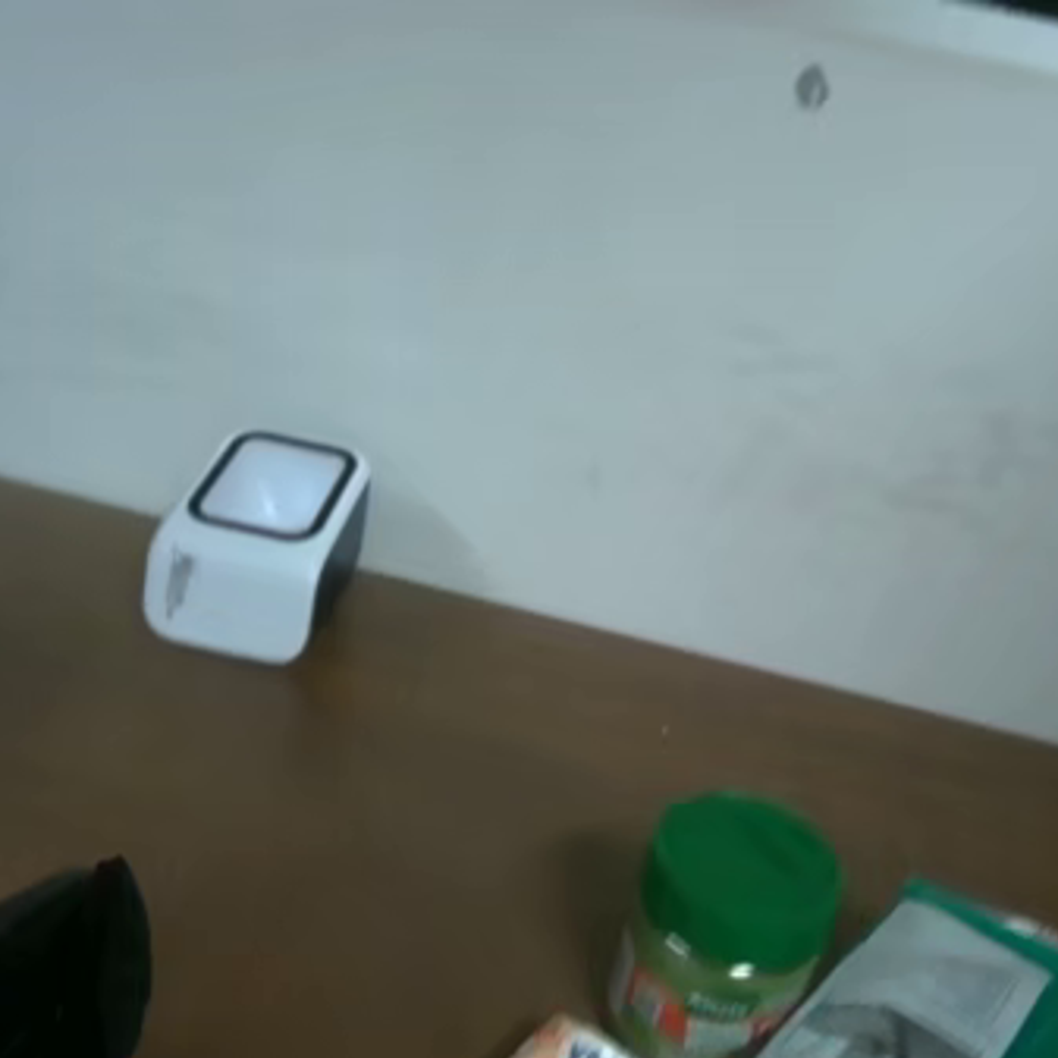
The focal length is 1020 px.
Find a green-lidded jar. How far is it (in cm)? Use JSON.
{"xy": [742, 877], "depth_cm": 33.2}
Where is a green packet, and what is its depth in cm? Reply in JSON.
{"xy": [965, 1031], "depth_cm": 33.0}
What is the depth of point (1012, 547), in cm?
60.6
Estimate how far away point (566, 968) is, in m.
0.39
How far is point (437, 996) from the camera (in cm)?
36.9
